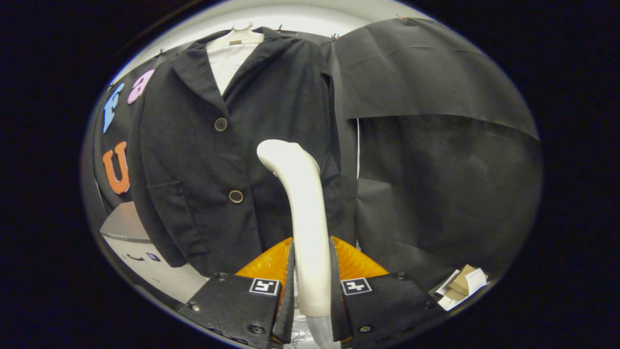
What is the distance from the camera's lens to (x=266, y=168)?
0.240m

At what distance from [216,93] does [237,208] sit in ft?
0.696

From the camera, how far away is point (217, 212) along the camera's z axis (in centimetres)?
20.5

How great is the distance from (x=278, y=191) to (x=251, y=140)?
10.4 cm

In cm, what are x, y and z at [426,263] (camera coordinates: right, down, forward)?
(66.5, 58.8, 58.0)

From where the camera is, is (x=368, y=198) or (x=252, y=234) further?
(x=368, y=198)

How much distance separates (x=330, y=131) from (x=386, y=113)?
0.428 metres

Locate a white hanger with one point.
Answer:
(240, 36)

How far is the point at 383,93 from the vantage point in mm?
538

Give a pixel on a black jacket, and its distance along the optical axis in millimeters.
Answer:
[227, 155], 203 millimeters

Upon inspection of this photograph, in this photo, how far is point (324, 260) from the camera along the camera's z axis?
0.338ft

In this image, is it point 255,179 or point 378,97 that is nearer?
point 255,179

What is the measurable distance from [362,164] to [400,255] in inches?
28.31

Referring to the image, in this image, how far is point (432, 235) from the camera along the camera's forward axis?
0.565 metres

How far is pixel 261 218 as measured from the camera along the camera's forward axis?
0.807ft

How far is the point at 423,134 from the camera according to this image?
48.3cm

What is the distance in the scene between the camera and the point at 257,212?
0.242 meters

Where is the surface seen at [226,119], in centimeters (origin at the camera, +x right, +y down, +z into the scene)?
(-13.1, -9.7, 19.1)

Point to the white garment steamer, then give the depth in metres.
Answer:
(302, 213), 0.128 metres

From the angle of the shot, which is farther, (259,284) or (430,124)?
(430,124)
